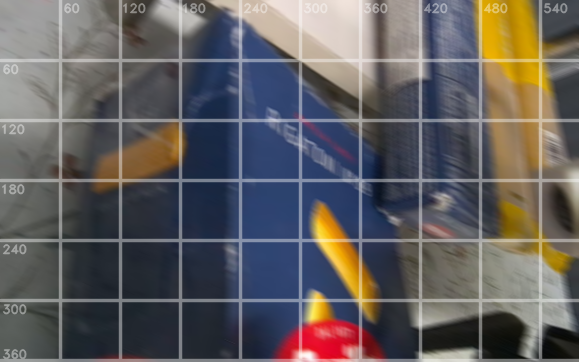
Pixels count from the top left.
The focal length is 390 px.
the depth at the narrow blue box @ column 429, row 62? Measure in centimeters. 21.2
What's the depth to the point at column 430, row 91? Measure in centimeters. 20.6
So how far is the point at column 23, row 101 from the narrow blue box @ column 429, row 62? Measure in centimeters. 19.1
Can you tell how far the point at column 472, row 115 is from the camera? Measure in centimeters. 21.9
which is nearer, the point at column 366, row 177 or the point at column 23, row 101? point at column 23, row 101
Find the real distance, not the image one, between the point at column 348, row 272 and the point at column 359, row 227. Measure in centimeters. 2.5
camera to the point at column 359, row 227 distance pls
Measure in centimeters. 17.5
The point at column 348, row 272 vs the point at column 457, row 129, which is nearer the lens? point at column 348, row 272
